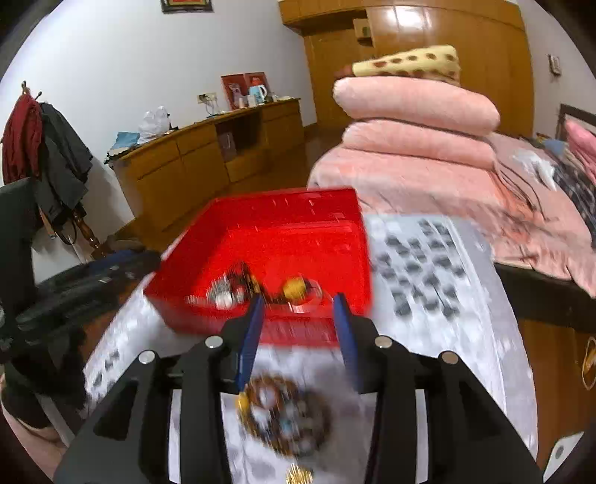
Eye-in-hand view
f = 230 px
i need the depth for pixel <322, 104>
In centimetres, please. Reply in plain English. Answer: Pixel <322, 104> appears at a camera distance of 336.9 cm.
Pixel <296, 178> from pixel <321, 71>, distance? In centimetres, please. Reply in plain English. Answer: A straight line from pixel <296, 178> to pixel <321, 71> would be 257.7 cm long.
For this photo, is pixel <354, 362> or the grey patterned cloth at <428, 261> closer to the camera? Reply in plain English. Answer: Comparing pixel <354, 362> and the grey patterned cloth at <428, 261>, the smaller distance from the camera belongs to pixel <354, 362>.
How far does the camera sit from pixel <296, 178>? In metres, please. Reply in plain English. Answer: From the lens, pixel <296, 178> is about 1.859 m away.
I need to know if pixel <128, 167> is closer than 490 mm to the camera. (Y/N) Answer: N.
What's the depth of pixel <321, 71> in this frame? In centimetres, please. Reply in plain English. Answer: In camera coordinates, pixel <321, 71> has a depth of 296.8 cm.
